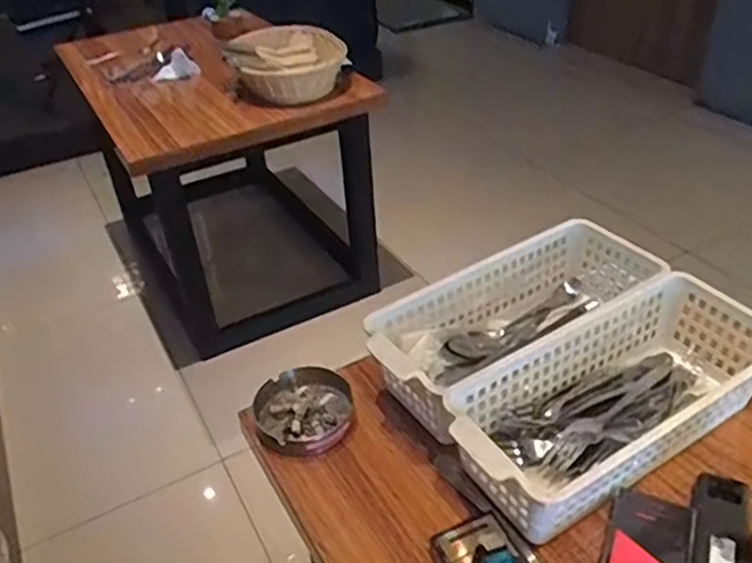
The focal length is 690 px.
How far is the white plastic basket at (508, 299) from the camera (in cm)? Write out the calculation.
Opposite edges: (392, 395), (603, 227)
Physical span ≈ 26.3 cm
Span in pixels = √((603 - 392)² + (395 - 227)²) = 270 px
Depth = focal length × physical span / span in pixels = 690 × 26.3 / 270 = 67.2 cm
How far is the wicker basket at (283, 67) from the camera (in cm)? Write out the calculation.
Opposite edges: (223, 57), (348, 50)
Physical span ≈ 22.9 cm
Span in pixels = √((348 - 223)² + (57 - 50)²) = 125 px
Depth = focal length × physical span / span in pixels = 690 × 22.9 / 125 = 126.4 cm
